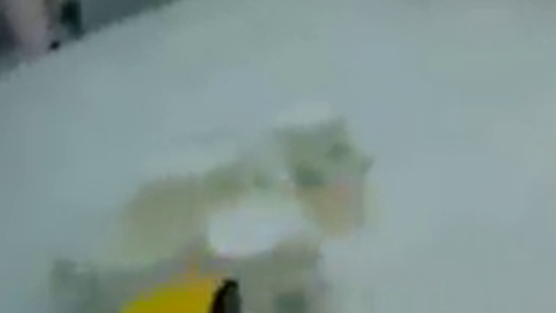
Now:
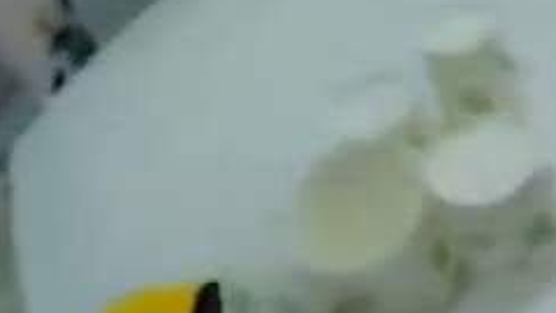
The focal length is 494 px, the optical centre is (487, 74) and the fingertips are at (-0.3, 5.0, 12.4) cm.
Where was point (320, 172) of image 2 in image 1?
[143, 193]
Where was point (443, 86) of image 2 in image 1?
[289, 156]
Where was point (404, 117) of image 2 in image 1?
[222, 167]
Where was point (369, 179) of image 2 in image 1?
[171, 208]
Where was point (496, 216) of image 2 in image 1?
[237, 270]
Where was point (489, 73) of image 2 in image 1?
[323, 154]
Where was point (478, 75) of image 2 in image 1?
[312, 154]
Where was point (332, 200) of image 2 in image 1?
[139, 214]
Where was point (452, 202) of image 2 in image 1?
[209, 245]
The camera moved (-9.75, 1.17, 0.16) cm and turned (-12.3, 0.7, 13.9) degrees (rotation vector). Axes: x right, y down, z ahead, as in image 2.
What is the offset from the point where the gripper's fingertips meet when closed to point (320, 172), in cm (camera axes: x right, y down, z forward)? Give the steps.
Same point in image 1: (143, 193)
Lens distortion: too large to triangulate
Depth ≈ 23.8 cm
Right of the camera ≈ -8.5 cm
Down from the camera ≈ 5.0 cm
From the fingertips = (right, down, depth) − fingertips = (-8.5, 5.0, 23.8) − (-0.3, 5.0, 12.4) = (-8.2, 0.0, 11.4) cm
Is that point where the fingertips would close? no
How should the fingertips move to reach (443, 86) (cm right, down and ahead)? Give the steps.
Same point in image 1: (289, 156)
Lens distortion: too large to triangulate
Depth ≈ 29.1 cm
Right of the camera = (x − centre x) × depth / focal length = (443 − 487) × 29.1 / 494 = -2.6 cm
Down from the camera = (y − centre y) × depth / focal length = (86 − 74) × 29.1 / 494 = 0.7 cm
From the fingertips = (right, down, depth) − fingertips = (-2.6, 0.7, 29.1) − (-0.3, 5.0, 12.4) = (-2.3, -4.3, 16.7) cm
Is that point where the fingertips would close? no
